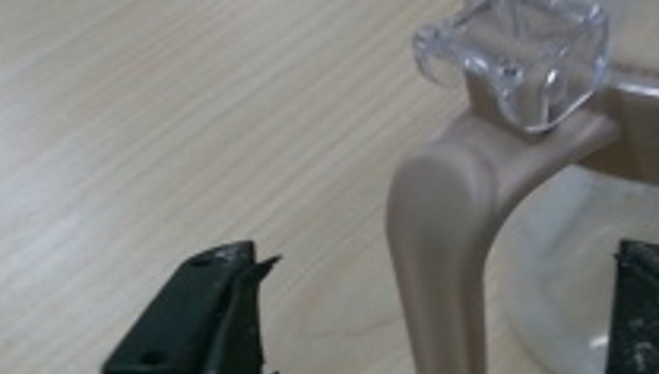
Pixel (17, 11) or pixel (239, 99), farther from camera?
pixel (17, 11)
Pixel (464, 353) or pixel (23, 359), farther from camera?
pixel (23, 359)
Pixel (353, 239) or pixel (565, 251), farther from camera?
pixel (353, 239)
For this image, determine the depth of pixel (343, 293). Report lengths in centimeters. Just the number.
19
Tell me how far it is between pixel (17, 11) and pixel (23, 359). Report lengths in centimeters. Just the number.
23
